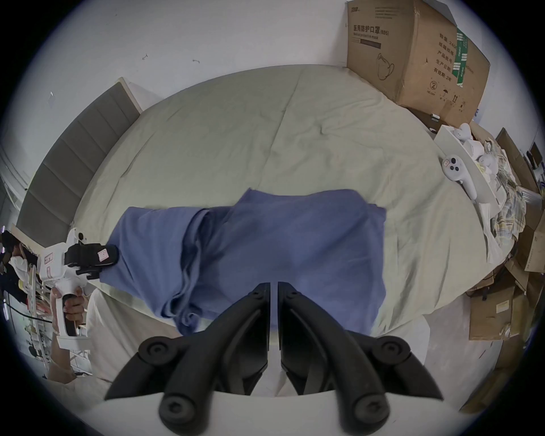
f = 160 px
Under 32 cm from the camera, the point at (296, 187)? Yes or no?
yes

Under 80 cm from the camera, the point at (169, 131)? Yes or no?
yes

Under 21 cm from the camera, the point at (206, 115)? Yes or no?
no

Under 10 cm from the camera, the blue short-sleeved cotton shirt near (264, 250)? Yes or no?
no

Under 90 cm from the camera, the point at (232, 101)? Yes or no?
yes

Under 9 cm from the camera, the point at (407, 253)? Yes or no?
no

